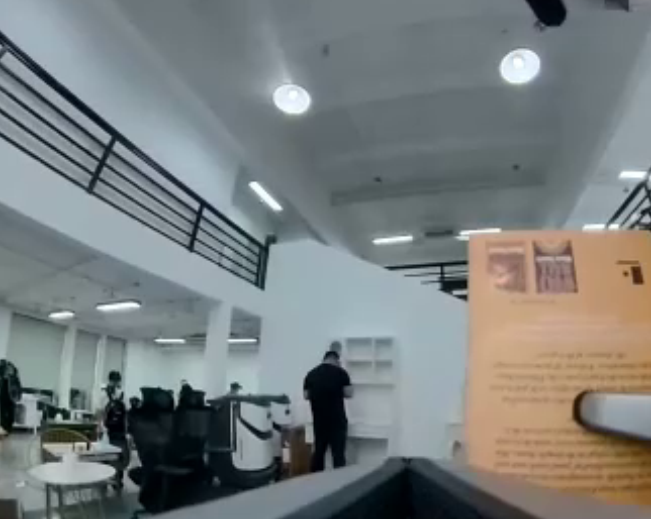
| pixel (413, 89) z-depth | 4.96 metres. |
| distance camera to pixel (132, 279) | 4.24 metres. |
| closer one (pixel (455, 366), pixel (338, 406)) | Pixel (338, 406). |
| depth reading for pixel (437, 49) | 4.16 metres. |
| pixel (615, 99) camera distance | 2.90 metres. |
| distance camera to pixel (294, 307) | 4.83 metres. |
